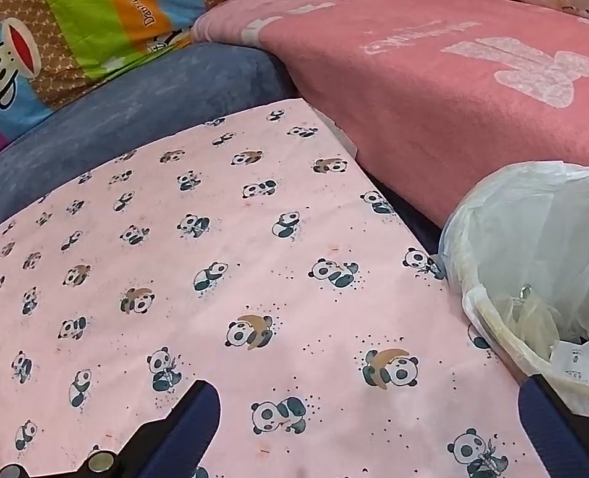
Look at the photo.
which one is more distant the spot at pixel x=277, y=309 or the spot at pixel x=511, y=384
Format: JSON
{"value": "spot at pixel x=277, y=309"}
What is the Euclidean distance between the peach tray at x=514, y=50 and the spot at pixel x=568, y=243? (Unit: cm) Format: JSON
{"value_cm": null}
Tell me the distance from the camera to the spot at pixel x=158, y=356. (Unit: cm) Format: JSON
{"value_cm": 26.7}
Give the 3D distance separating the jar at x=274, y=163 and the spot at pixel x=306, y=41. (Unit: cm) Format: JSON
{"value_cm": null}
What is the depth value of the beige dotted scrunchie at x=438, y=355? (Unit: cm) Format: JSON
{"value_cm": null}
